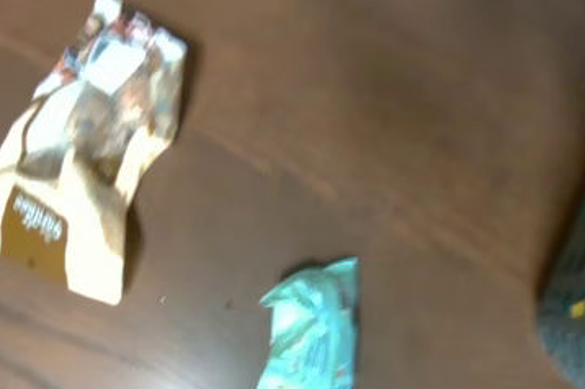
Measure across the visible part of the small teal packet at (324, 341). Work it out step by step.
True size: about 6.1 cm
Opposite edges: (271, 339), (355, 343)
Size in the image = sqrt((355 - 271)^2 + (343 - 339)^2) = 84 px
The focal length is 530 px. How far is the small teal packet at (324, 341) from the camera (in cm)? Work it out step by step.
Distance from the camera = focal length * true size / size in the image = 530 * 6.1 / 84 = 38.5 cm
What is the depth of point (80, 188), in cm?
39.6
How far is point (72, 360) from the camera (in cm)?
43.5
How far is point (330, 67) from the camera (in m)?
0.43
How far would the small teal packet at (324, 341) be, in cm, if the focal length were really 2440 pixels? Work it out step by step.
Distance from the camera = focal length * true size / size in the image = 2440 * 6.1 / 84 = 177.2 cm
